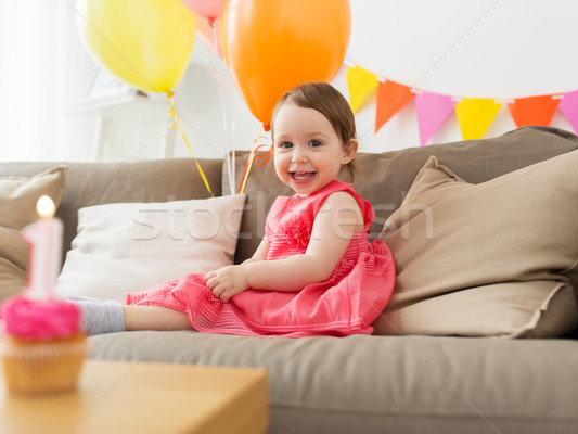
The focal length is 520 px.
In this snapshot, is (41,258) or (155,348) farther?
(155,348)

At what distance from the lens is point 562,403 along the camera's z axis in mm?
648

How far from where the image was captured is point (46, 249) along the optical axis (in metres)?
0.34

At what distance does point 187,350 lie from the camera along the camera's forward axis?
82 cm

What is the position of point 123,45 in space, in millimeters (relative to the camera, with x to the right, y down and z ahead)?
(-554, -574, 1742)

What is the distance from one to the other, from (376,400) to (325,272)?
0.50 m

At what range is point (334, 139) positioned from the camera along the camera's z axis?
4.28 ft

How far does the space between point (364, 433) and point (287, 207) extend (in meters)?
0.79

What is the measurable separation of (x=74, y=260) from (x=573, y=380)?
131 centimetres

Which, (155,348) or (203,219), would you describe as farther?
(203,219)

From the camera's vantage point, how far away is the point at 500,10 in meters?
1.86

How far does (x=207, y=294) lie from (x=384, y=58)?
134cm

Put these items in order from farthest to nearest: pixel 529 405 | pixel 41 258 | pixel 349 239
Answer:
pixel 349 239 → pixel 529 405 → pixel 41 258

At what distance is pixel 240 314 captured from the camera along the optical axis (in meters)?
1.14

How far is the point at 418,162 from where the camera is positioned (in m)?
1.43

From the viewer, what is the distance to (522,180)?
3.52 ft

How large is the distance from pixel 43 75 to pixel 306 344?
96.2 inches

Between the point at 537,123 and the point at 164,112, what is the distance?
1.75m

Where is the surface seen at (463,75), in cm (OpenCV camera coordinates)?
(64, -52, 194)

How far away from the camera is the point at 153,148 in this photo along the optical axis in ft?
9.13

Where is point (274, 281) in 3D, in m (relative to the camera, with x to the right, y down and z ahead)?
(-0.03, 0.14, 1.15)

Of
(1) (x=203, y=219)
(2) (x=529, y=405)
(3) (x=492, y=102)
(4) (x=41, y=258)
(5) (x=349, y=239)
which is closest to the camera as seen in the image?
(4) (x=41, y=258)

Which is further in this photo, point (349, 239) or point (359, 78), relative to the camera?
point (359, 78)
